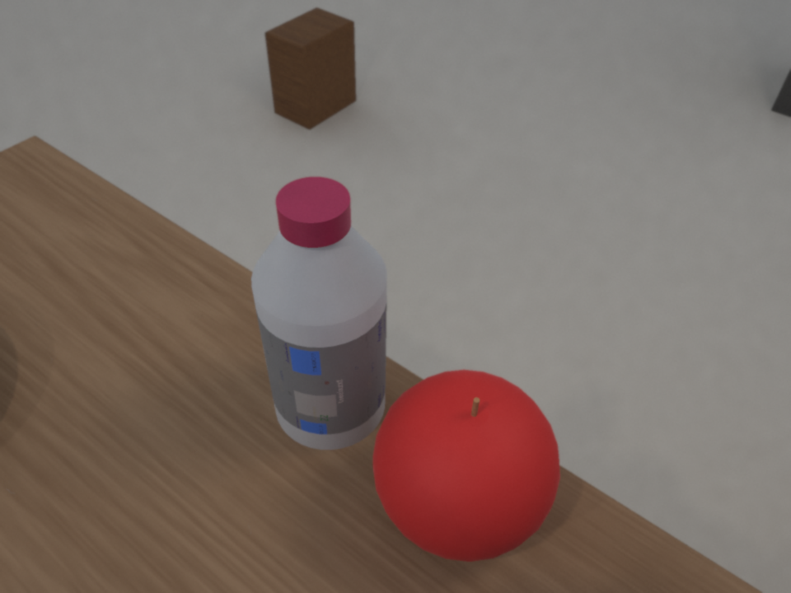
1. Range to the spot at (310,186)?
27.8 cm
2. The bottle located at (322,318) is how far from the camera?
28.3 cm
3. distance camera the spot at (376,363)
32.4 cm
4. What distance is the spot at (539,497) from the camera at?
27.7 cm
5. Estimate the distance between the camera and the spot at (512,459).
27.2 cm
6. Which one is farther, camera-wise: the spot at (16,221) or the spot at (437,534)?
the spot at (16,221)
